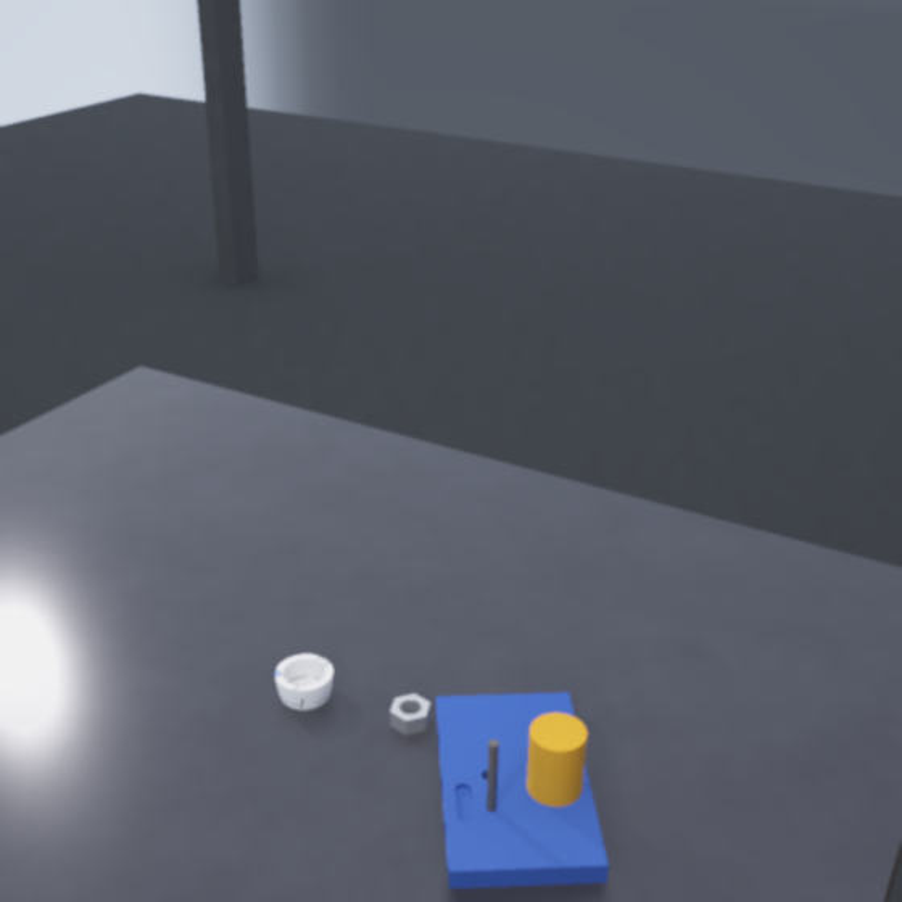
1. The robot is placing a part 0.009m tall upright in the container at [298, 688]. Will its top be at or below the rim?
yes
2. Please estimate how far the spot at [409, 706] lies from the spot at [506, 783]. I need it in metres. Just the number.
0.109
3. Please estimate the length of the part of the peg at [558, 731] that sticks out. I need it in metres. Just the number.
0.047
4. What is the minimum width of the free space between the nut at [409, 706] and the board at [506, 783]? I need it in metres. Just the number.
0.005
